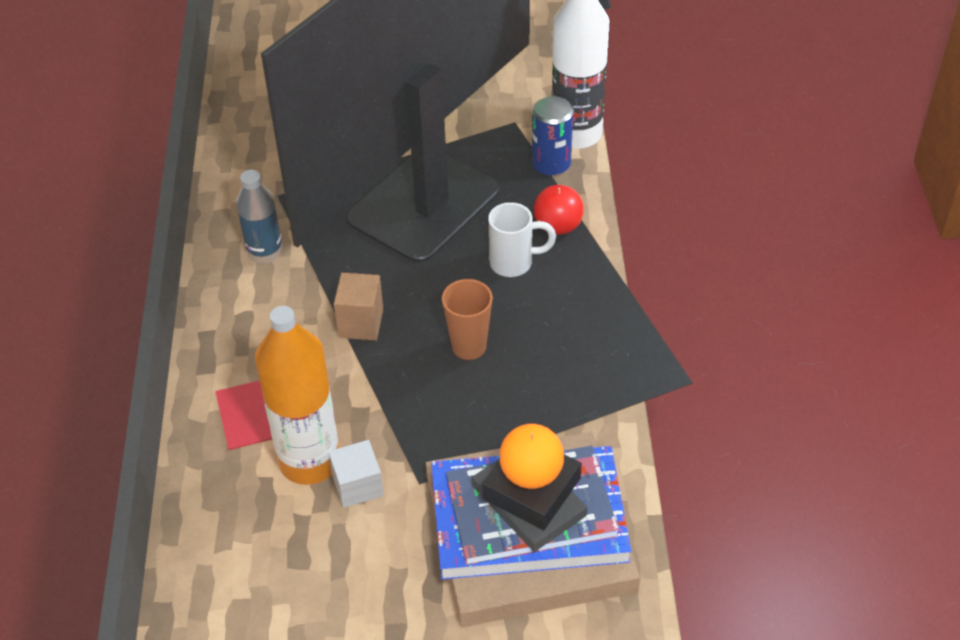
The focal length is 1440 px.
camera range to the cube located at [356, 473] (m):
1.94
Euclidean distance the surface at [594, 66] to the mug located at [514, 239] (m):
0.34
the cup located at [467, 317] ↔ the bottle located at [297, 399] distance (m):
0.31
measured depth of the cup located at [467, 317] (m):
2.05
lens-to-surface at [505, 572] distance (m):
1.86
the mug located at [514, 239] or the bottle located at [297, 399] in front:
bottle
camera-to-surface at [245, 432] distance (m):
2.06
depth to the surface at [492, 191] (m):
2.35
